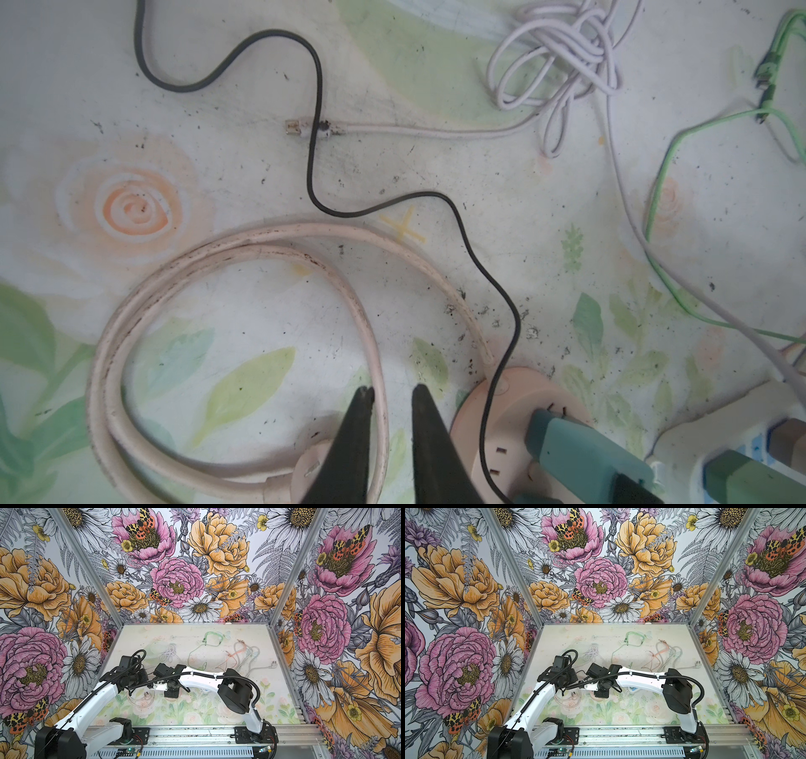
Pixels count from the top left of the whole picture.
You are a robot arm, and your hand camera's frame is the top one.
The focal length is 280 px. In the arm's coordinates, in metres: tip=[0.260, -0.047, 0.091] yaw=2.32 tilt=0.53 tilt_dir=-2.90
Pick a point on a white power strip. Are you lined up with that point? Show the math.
White power strip: pixel (707, 428)
Spot straight below the gripper: (353, 331)
Offset right in the image ≈ 0.320 m
Offset up in the image ≈ -0.108 m
Image right, in the arm's axes = (cos(yaw), sin(yaw)) = (cos(2.32), sin(2.32)) = (-0.681, 0.732)
Image up, in the arm's axes = (-sin(yaw), cos(yaw)) = (-0.732, -0.681)
Move = offset right · image right + offset up · image up = 0.320 · (-0.681, 0.732) + (-0.108) · (-0.732, -0.681) = (-0.139, 0.308) m
New position = tip + move = (0.260, -0.047) + (-0.139, 0.308) = (0.121, 0.261) m
Distance to move = √((-0.139)² + 0.308²) = 0.338 m
Lined up (within 0.02 m)? 0.338 ≥ 0.02, so no
